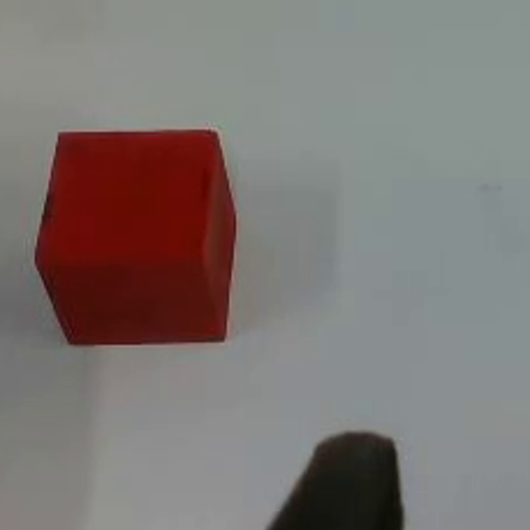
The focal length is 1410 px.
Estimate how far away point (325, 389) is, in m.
0.432
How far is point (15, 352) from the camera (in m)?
0.443
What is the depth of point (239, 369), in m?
0.437
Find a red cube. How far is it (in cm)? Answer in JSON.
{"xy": [140, 239], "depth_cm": 40.6}
